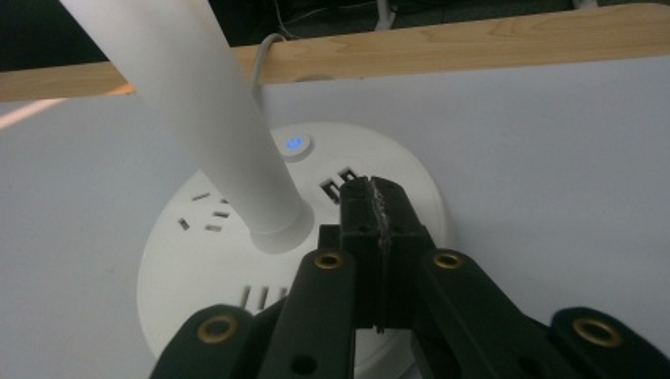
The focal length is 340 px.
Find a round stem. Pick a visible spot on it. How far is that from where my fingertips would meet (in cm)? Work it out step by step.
Where the fingertips would meet: pixel (361, 209), depth ~ 11.2 cm
Round stem: pixel (196, 119), depth ~ 7.6 cm
Ahead = object depth - fingertip depth = 7.6 - 11.2 = -3.6 cm
Right of the fingertips ~ -3.9 cm
Down from the fingertips ~ -2.2 cm
Distance = sqrt(ahead**2 + right**2 + down**2) = sqrt((-3.6)**2 + (-3.9)**2 + (-2.2)**2) = 5.7 cm
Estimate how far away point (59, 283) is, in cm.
17.3
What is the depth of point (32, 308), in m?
0.17
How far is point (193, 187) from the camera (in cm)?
15.0
